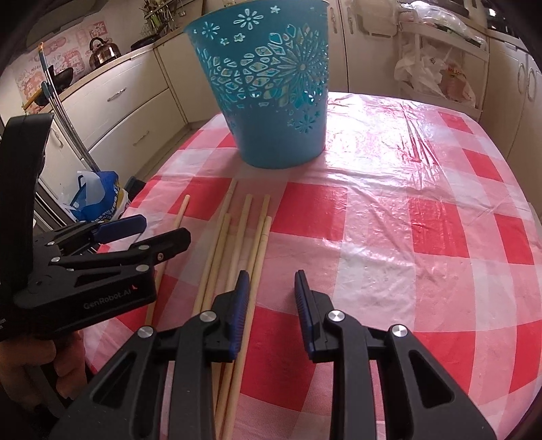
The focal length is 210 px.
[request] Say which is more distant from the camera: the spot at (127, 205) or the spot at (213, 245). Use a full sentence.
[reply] Ranking the spot at (127, 205) and the spot at (213, 245) by depth, the farther comes out as the spot at (127, 205).
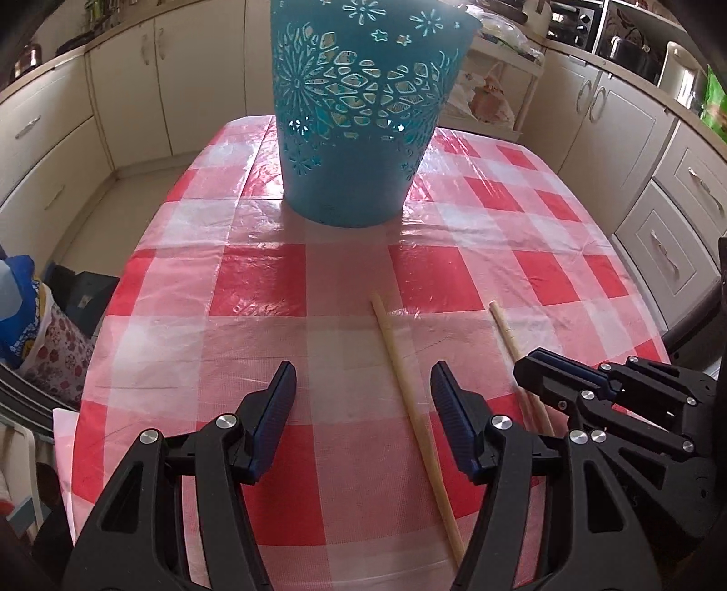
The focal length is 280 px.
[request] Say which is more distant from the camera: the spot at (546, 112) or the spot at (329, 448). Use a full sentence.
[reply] Ranking the spot at (546, 112) and the spot at (329, 448) by depth, the farther comes out as the spot at (546, 112).
